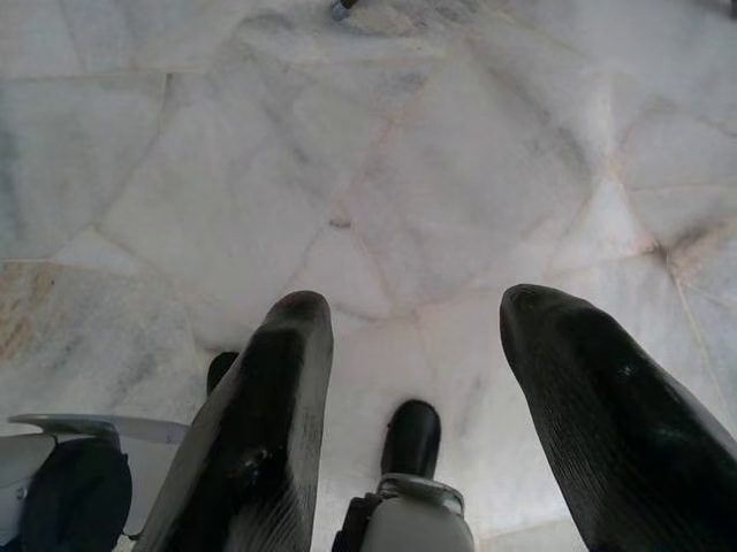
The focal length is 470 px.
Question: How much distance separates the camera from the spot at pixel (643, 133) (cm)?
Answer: 69.7 centimeters

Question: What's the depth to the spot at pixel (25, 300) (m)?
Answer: 0.699 meters

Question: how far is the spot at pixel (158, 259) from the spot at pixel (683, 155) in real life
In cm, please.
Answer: 80.2 centimeters

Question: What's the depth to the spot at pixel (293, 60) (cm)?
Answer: 74.5 centimeters

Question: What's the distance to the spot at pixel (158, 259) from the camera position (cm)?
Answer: 69.9 centimeters

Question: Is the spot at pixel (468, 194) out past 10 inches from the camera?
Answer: yes

